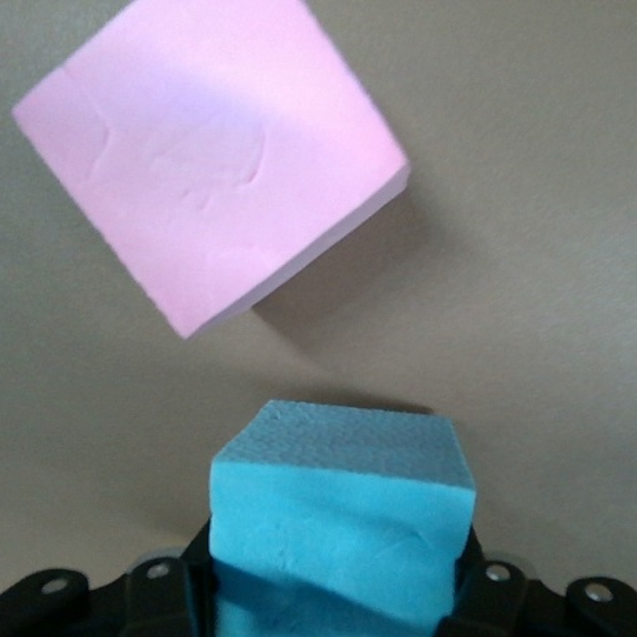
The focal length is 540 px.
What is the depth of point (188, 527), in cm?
18.9
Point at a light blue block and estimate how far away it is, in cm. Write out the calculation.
Position in the image: (342, 503)
Edges: (211, 531), (467, 533)
Size in pixels = √((467 − 211)² + (533 − 531)²) = 256 px
Actual size ≈ 5.8 cm
Distance from the camera = focal length × actual size ÷ size in pixels = 540 × 5.8 ÷ 256 = 12.2 cm
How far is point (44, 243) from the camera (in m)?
0.175
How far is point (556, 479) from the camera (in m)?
0.185
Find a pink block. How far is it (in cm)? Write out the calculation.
Position in the image: (211, 131)
Edges: (96, 227), (332, 48)
Size in pixels = √((332 − 96)² + (227 − 48)²) = 296 px
Actual size ≈ 6.3 cm
Distance from the camera = focal length × actual size ÷ size in pixels = 540 × 6.3 ÷ 296 = 11.5 cm
